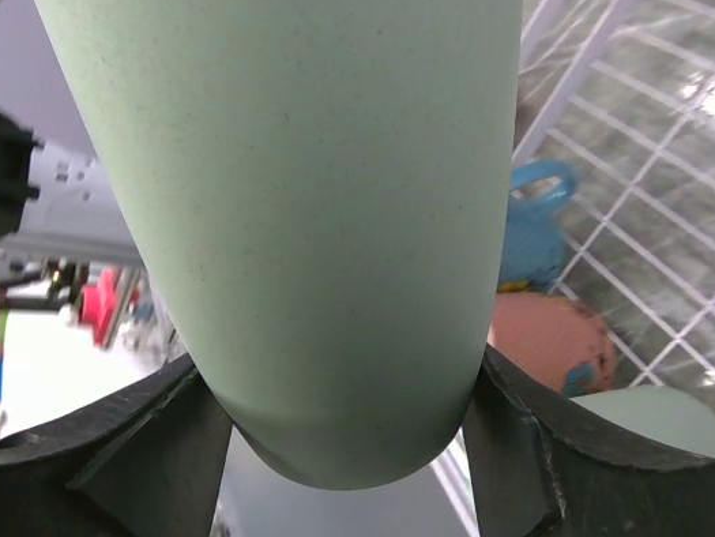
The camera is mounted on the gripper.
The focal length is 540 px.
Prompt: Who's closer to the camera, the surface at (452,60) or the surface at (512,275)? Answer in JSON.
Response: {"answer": "surface at (452,60)"}

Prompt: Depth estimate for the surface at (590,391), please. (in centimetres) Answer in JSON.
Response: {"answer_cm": 32.3}

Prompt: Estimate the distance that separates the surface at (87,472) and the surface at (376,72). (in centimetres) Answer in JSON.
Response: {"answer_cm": 6.2}

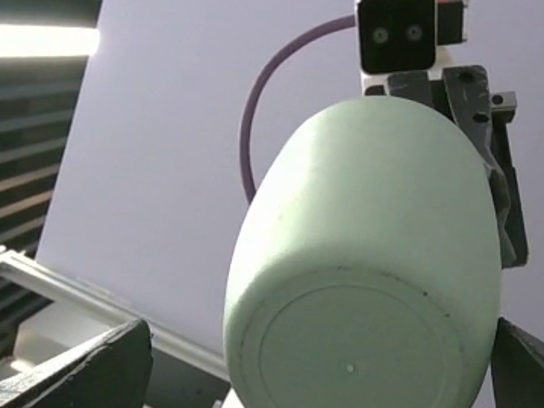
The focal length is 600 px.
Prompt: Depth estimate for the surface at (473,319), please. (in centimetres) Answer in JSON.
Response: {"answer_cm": 10.9}

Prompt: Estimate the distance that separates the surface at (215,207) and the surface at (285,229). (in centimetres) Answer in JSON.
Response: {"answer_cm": 75.1}

